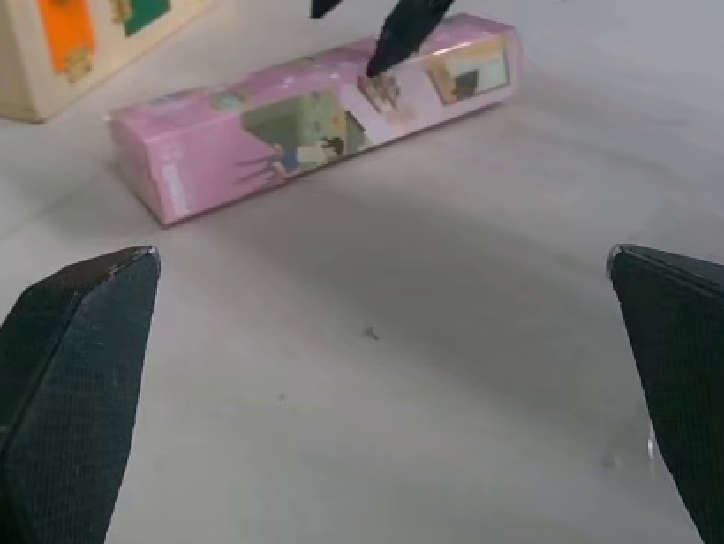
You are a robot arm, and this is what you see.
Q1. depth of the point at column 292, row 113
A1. 36.4 cm.

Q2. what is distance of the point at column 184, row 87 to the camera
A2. 48.3 cm.

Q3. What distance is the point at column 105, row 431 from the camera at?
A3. 7.8 cm.

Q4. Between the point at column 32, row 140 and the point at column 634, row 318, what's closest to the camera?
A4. The point at column 634, row 318.

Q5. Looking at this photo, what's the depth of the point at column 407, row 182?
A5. 38.5 cm.

